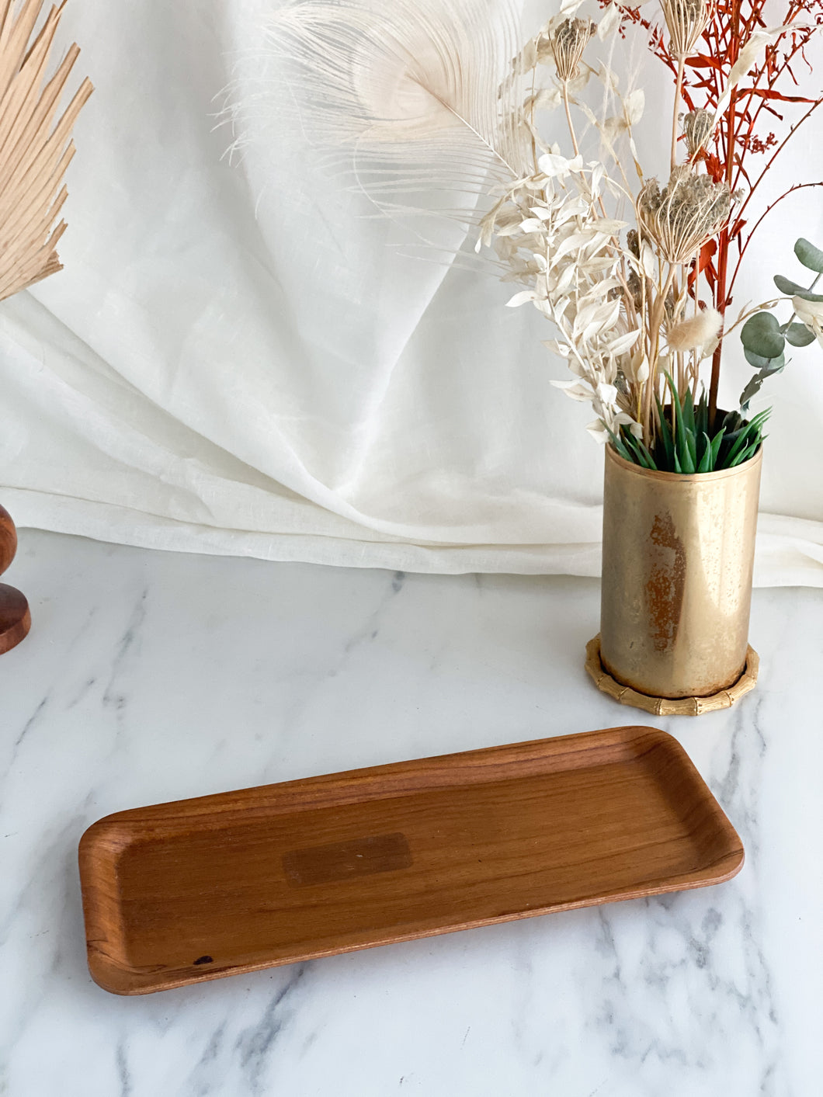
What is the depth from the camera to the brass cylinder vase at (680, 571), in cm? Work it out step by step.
Edge pixels: (682, 474), (676, 699)
Physical span parallel to the image plane ~ 15.6 cm
Span in the image = sqrt((682 - 676)**2 + (699 - 474)**2) = 225 px
Focal length ~ 1110 px
Depth = focal length * physical span / span in the image = 1110 * 15.6 / 225 = 77.0 cm
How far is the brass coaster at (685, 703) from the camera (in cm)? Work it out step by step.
Edge pixels: (584, 667), (757, 679)
Physical span parallel to the image plane ~ 12.7 cm
Span in the image = sqrt((757 - 584)**2 + (679 - 667)**2) = 173 px
Depth = focal length * physical span / span in the image = 1110 * 12.7 / 173 = 81.5 cm
